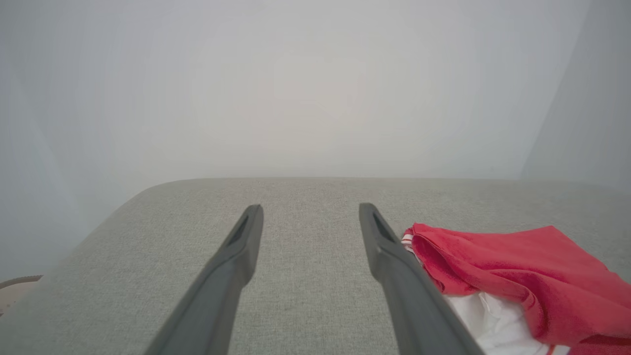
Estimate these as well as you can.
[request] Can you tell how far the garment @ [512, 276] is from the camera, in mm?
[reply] 205
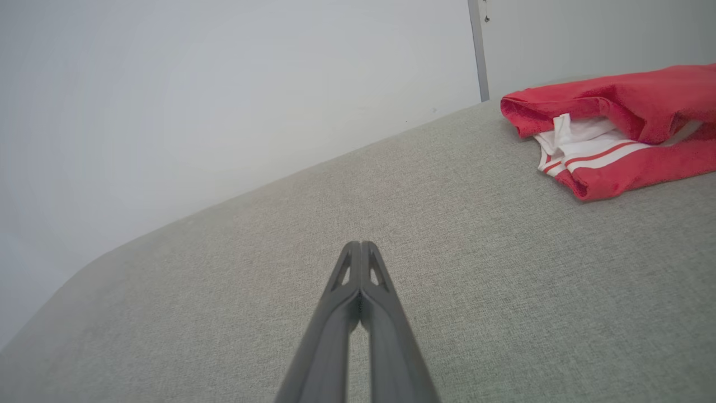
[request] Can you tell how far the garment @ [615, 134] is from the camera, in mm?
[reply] 227
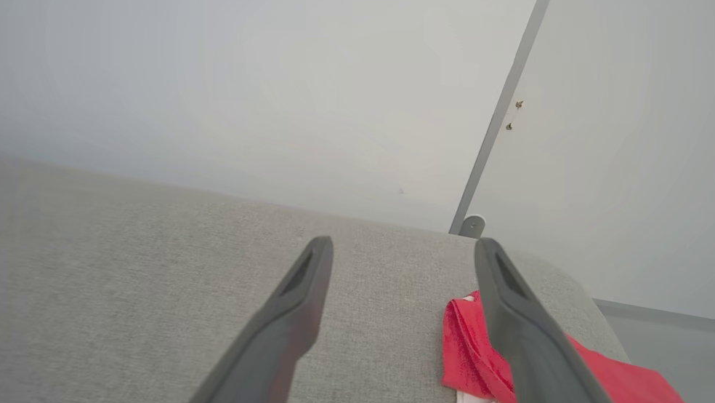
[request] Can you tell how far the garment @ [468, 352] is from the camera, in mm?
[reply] 264
